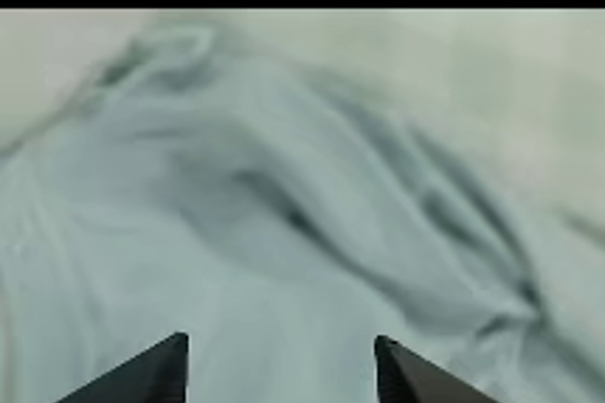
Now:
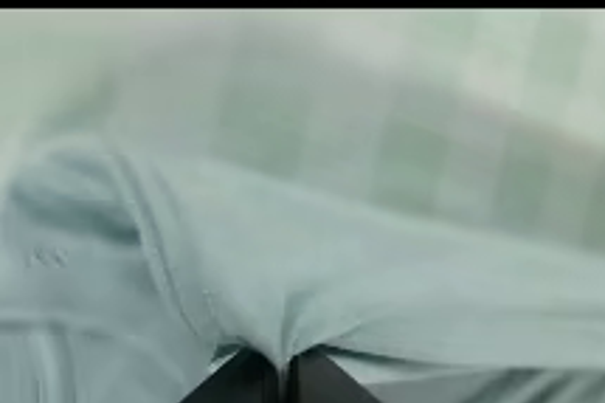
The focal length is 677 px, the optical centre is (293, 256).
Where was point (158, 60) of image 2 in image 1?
out of view
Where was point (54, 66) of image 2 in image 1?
out of view
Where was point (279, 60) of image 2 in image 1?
out of view
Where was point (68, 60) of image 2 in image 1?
out of view
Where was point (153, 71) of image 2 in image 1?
out of view
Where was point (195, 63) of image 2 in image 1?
out of view
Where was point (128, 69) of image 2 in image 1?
out of view
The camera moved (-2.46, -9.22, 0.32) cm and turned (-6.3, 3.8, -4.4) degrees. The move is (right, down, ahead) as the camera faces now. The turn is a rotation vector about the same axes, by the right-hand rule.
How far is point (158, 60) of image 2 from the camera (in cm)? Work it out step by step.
Match in image 1: out of view, so can't triangulate
Estimated depth ~ 23.0 cm
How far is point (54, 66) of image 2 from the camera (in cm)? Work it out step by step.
Match in image 1: out of view, so can't triangulate
Estimated depth ~ 21.4 cm
